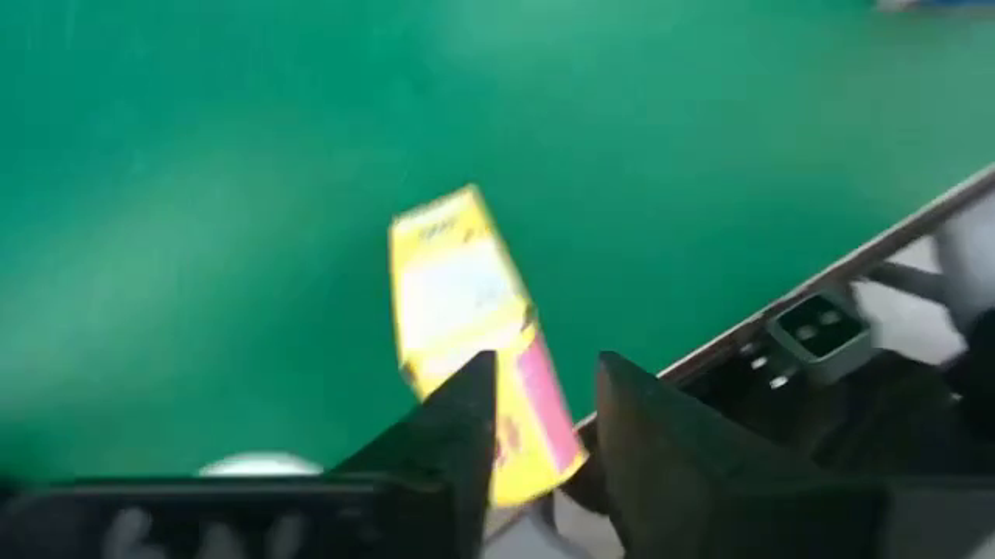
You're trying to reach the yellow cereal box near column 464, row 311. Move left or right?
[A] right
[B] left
[B]

